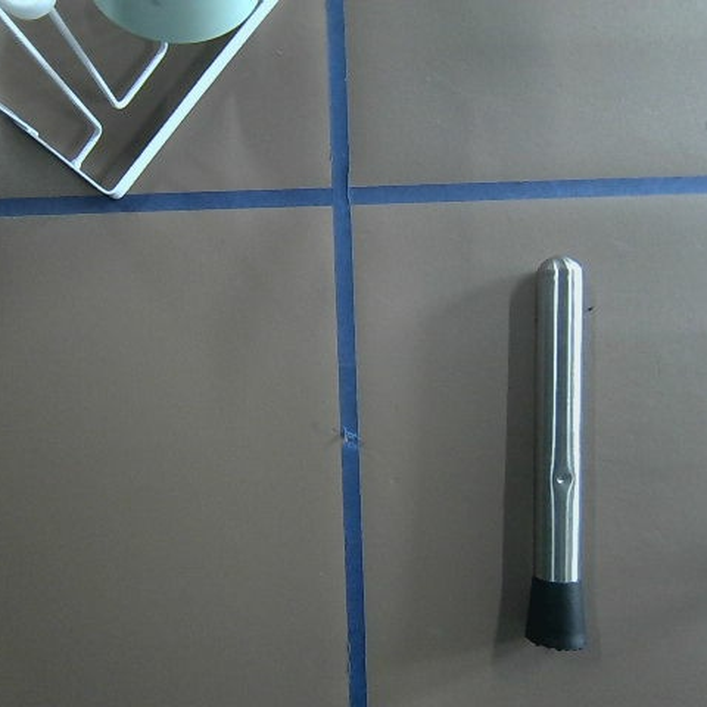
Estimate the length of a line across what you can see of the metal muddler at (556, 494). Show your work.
True size ≈ 20.8 cm
Edges: (556, 258), (556, 648)
Size in the image = 648 − 258 = 390 px
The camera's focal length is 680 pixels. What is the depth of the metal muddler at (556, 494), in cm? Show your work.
Distance from the camera = focal length × true size / size in the image = 680 × 20.8 / 390 = 36.3 cm
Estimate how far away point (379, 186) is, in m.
0.377
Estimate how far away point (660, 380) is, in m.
0.384
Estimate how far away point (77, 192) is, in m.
0.373
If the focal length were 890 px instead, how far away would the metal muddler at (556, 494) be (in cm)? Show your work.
Distance from the camera = focal length × true size / size in the image = 890 × 20.8 / 390 = 47.5 cm
